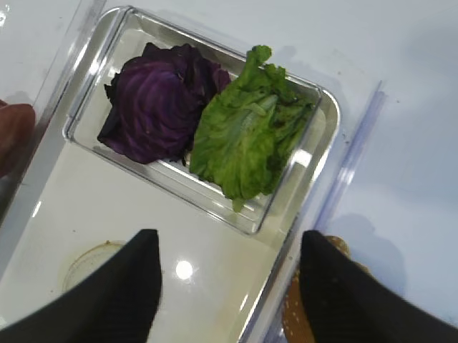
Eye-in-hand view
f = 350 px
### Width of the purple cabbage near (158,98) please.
Around 3.6 in, I'd say.

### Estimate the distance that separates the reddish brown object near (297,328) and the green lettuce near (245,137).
They're about 6.1 in apart.

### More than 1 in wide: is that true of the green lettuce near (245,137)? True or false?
True.

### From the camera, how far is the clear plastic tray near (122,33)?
About 14.4 in.

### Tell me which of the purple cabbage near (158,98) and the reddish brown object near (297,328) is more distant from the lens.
The purple cabbage lies farther out.

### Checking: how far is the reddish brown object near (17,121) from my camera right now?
13.7 in from the camera.

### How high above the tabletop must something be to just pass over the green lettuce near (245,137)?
It reaches 2.4 in.

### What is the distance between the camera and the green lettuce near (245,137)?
Roughly 12.1 in.

